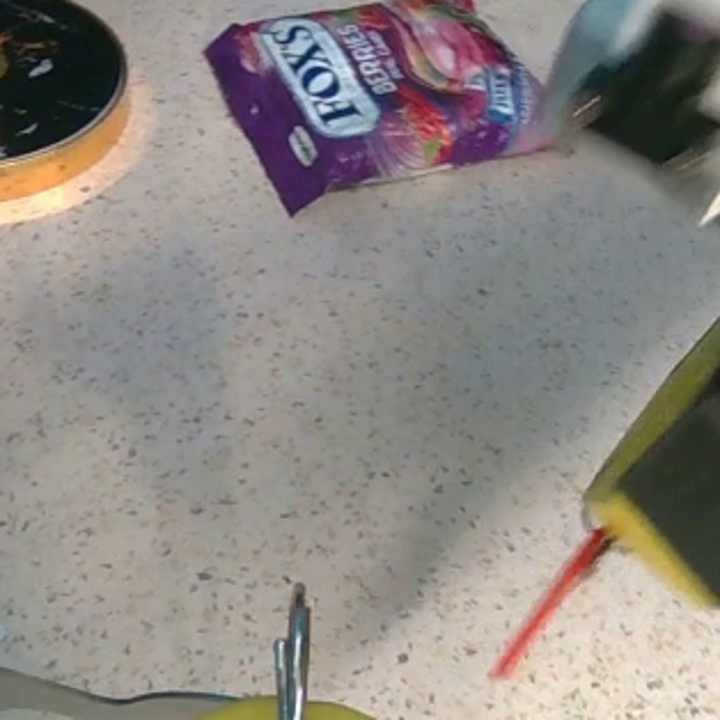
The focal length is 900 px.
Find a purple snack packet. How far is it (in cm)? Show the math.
Location: (404, 88)
Edges: (241, 125), (512, 54)
Size in pixels = √((512 - 241)² + (125 - 54)²) = 280 px
True size ≈ 14.7 cm
Distance = focal length × true size / size in pixels = 900 × 14.7 / 280 = 47.2 cm
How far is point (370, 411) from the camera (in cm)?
36.5
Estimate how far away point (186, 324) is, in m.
0.38
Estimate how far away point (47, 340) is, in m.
0.37
